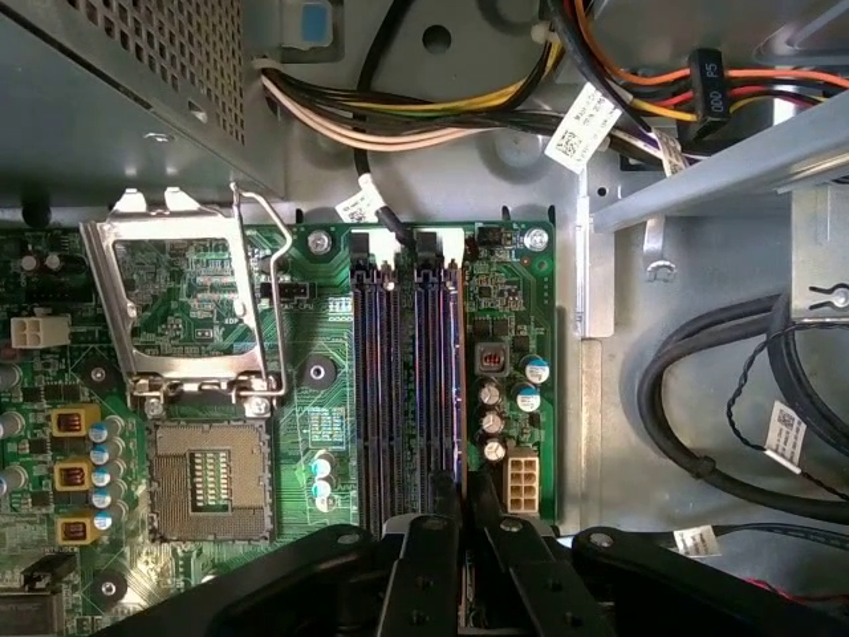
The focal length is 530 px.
check: width of the empty processor socket < 6 centimeters? (yes/no)
=> yes
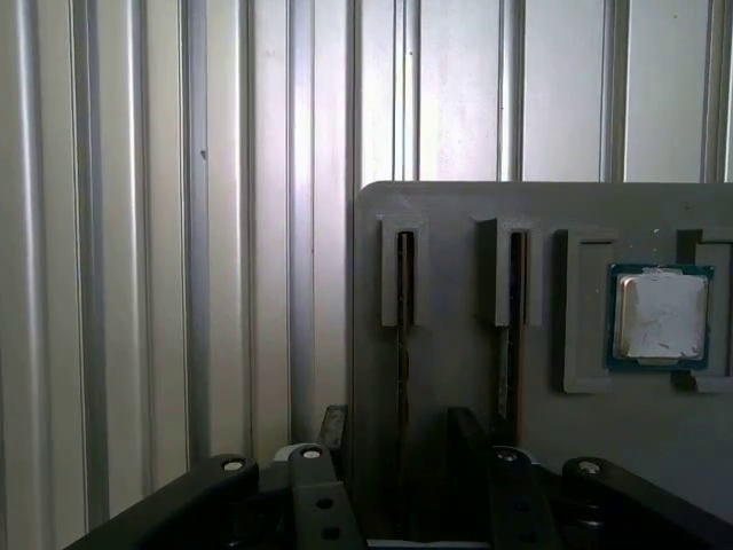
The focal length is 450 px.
check: width of the processor chip < 5 centimeters? (yes/no)
=> yes
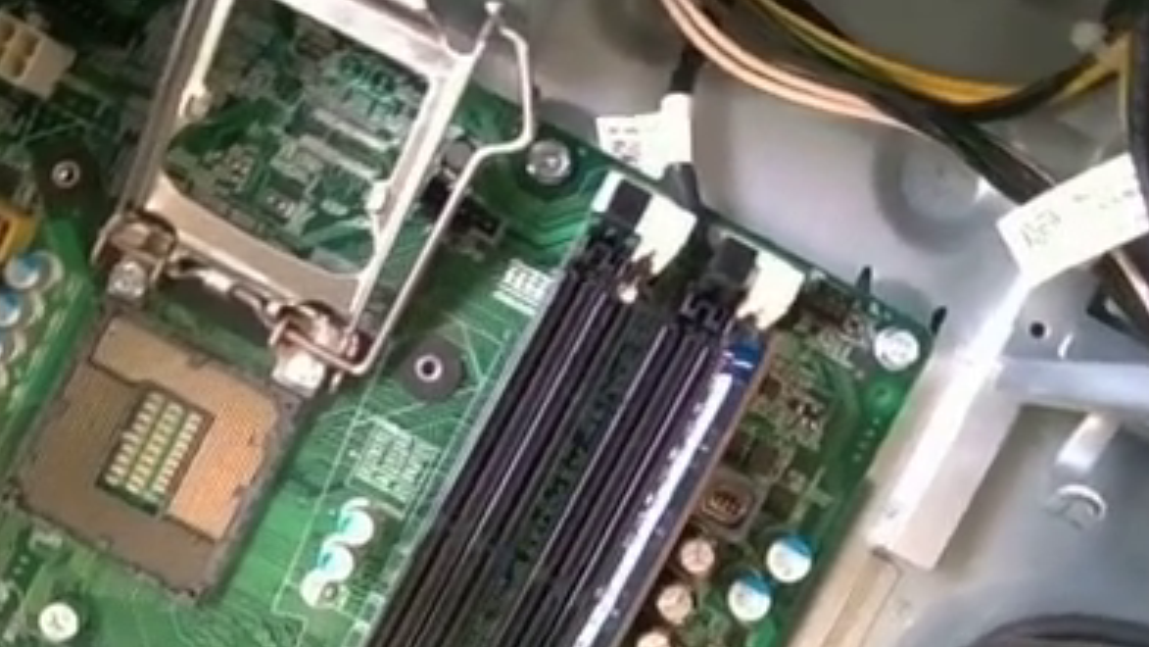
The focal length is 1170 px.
check: width of the processor socket < 6.7 centimeters? (yes/no)
=> yes
